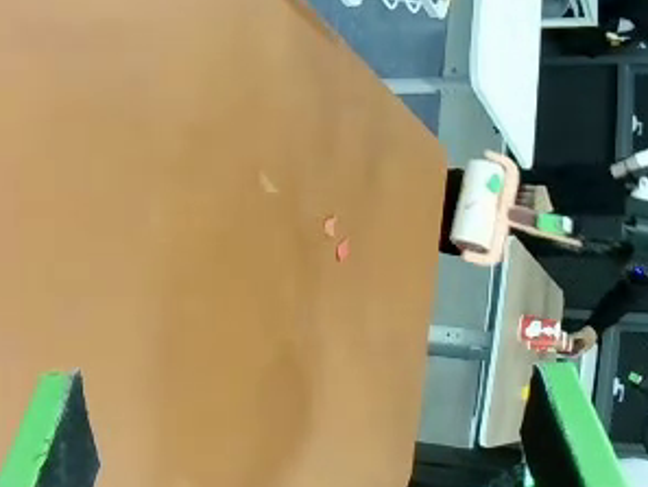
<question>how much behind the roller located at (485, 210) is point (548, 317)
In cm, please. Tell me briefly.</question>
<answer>Estimated 156.8 centimeters.</answer>
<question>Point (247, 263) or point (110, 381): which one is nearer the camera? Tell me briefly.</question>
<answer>Point (110, 381) is in front.</answer>
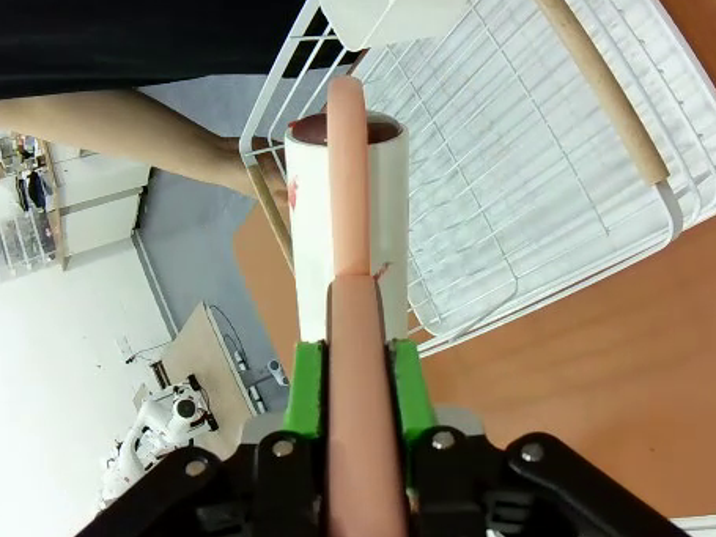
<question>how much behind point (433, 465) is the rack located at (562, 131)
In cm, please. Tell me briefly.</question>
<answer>Estimated 35.2 centimeters.</answer>
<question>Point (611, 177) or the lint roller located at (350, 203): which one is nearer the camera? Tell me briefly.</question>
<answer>The lint roller located at (350, 203) is in front.</answer>
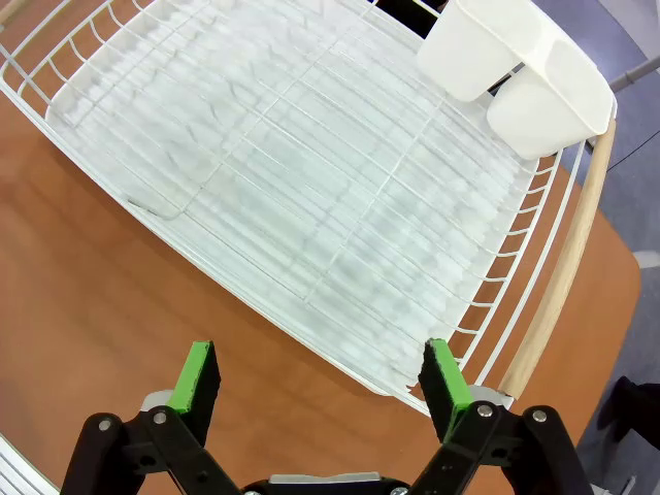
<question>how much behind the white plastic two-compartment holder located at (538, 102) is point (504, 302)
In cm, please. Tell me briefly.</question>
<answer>Estimated 8.4 centimeters.</answer>
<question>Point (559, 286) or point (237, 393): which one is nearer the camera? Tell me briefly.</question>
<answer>Point (559, 286) is in front.</answer>
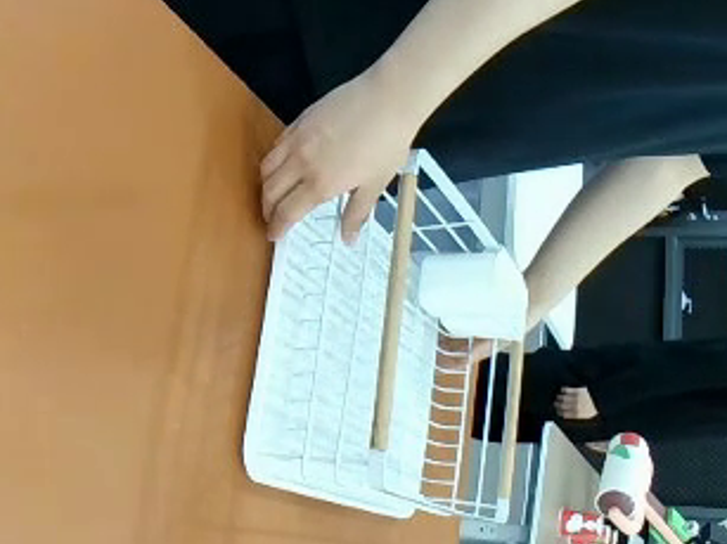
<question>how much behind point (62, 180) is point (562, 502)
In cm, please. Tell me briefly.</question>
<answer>Estimated 163.7 centimeters.</answer>
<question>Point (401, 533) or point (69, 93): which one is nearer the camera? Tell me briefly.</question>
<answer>Point (69, 93) is in front.</answer>
